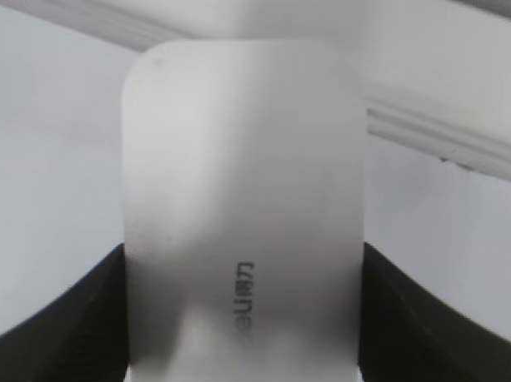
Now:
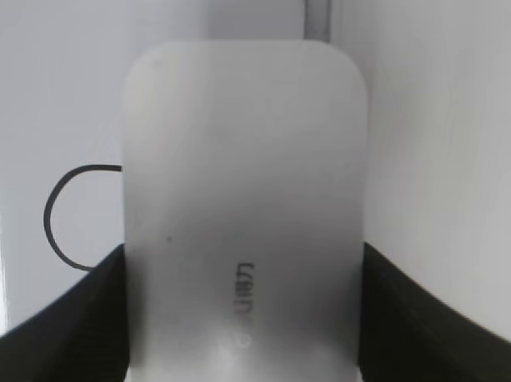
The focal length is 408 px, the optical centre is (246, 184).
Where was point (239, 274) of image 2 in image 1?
moved
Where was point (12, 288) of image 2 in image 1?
out of view
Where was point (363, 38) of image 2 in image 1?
out of view
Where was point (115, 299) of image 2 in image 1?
on the gripper
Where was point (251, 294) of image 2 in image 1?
moved
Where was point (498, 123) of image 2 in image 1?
out of view
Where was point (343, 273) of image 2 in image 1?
moved
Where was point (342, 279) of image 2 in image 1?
moved
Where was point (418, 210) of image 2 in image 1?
out of view
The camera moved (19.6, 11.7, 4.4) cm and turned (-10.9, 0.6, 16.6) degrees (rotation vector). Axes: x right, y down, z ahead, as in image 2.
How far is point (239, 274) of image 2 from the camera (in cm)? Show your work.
In image 1: it moved, so can't triangulate
Estimated depth ≈ 10.4 cm
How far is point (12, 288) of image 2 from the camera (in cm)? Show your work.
In image 1: out of view, so can't triangulate
Estimated depth ≈ 24.1 cm
